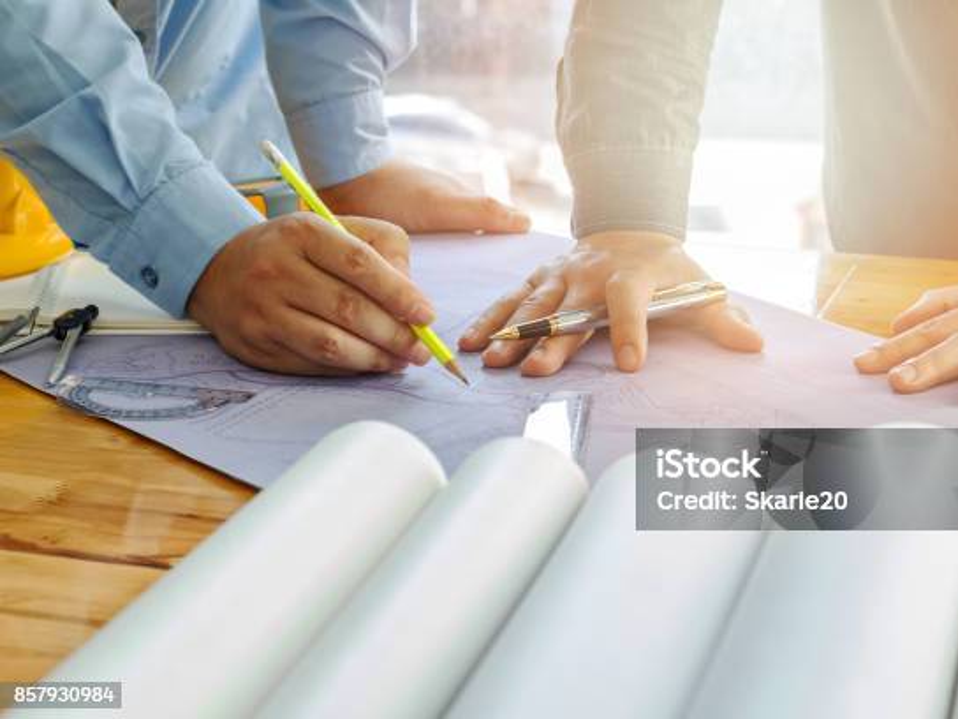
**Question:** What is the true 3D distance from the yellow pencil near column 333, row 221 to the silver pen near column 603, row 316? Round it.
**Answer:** 6in

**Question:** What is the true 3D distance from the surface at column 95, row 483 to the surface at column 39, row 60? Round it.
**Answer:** 11in

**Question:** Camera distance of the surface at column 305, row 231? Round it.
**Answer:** 34in

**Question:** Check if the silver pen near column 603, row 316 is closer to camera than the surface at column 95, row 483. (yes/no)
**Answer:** no

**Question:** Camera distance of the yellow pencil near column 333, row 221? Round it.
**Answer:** 35in

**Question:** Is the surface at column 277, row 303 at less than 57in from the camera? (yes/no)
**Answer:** yes

